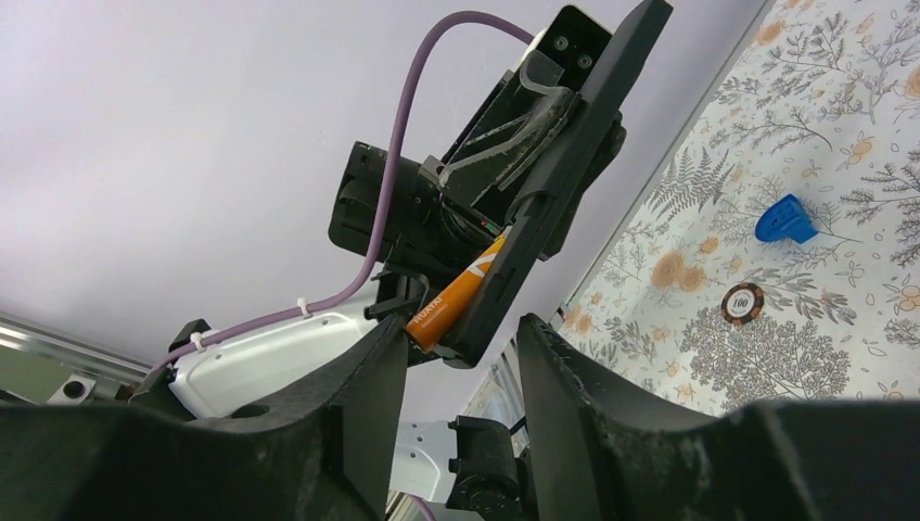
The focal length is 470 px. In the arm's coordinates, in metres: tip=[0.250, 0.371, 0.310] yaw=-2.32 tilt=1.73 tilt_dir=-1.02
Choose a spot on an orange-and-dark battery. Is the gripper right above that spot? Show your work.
Orange-and-dark battery: pixel (430, 325)
Where the gripper would land: (461, 323)
Offset right in the picture ≈ 0.003 m
Offset up in the picture ≈ -0.012 m
Picture right, in the arm's axes = (cos(yaw), sin(yaw)) = (cos(-2.32), sin(-2.32)) = (-0.681, -0.732)
Picture up, in the arm's axes = (-sin(yaw), cos(yaw)) = (0.732, -0.681)
Move = offset right × picture right + offset up × picture up = 0.003 × (-0.681, -0.732) + (-0.012) × (0.732, -0.681) = (-0.011, 0.006) m
New position = tip + move = (0.250, 0.371) + (-0.011, 0.006) = (0.239, 0.377) m
Distance to move = √((-0.011)² + 0.006²) = 0.013 m
Lined up (within 0.02 m)? 0.013 < 0.02, so yes
